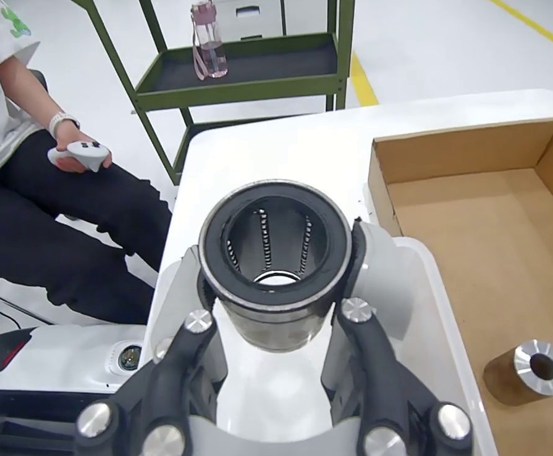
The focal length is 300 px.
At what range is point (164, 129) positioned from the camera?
162.7 cm

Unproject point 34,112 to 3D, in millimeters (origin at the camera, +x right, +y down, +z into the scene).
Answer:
(-496, -237, 608)

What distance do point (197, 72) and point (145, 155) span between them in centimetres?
63.8

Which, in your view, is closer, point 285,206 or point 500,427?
point 285,206

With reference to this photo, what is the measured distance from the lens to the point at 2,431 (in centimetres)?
51.1

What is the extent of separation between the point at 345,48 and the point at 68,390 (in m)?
0.994

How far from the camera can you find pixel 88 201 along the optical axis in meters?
0.602

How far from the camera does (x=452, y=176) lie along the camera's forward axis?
1.155 feet

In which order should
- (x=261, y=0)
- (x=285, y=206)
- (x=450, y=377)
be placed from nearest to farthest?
(x=285, y=206) < (x=450, y=377) < (x=261, y=0)

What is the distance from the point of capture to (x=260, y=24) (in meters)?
1.576

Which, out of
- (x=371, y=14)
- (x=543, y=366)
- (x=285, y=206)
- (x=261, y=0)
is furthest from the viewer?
(x=371, y=14)

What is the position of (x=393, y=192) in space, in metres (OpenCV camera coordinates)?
(0.140, -0.044, 0.353)

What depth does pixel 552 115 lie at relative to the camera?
0.388 metres

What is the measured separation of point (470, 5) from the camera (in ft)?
6.938

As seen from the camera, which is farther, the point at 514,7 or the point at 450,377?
the point at 514,7

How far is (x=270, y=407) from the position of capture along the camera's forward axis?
0.780 feet

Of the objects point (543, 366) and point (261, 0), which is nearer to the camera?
point (543, 366)

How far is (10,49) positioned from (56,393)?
2.184 feet

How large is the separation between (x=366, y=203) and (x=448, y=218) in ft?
0.304

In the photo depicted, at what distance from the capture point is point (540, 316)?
0.237 metres

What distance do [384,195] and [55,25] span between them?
4.210 metres

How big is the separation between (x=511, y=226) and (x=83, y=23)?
398.2cm

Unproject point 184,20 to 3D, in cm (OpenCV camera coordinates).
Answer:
(-78.8, -176.2, 254.8)
